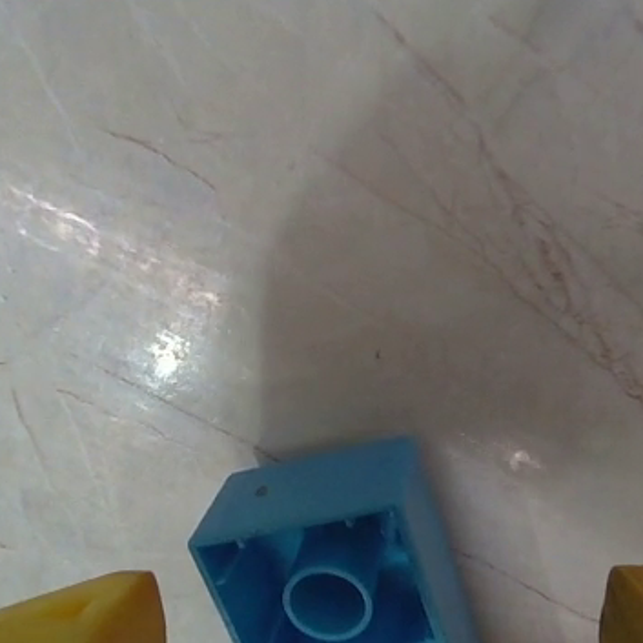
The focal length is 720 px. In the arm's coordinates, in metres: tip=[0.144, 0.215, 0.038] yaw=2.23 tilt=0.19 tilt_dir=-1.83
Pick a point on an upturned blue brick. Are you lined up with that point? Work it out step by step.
Upturned blue brick: pixel (332, 600)
Going straight down, the gripper lands at: (387, 561)
Gap right in the picture ≈ -0.010 m
Gap up in the picture ≈ -0.009 m
Picture right, in the arm's axes = (cos(yaw), sin(yaw)) = (cos(2.23), sin(2.23)) = (-0.612, 0.790)
Picture up, in the arm's axes = (-sin(yaw), cos(yaw)) = (-0.790, -0.612)
Move = gap right × picture right + gap up × picture up = -0.010 × (-0.612, 0.790) + (-0.009) × (-0.790, -0.612) = (0.013, -0.002) m
Target = tip + move = (0.144, 0.215) + (0.013, -0.002) = (0.157, 0.213) m
Length of the move = √(0.013² + (-0.002)²) = 0.013 m
Lined up (within 0.02 m)? 0.013 < 0.02, so yes
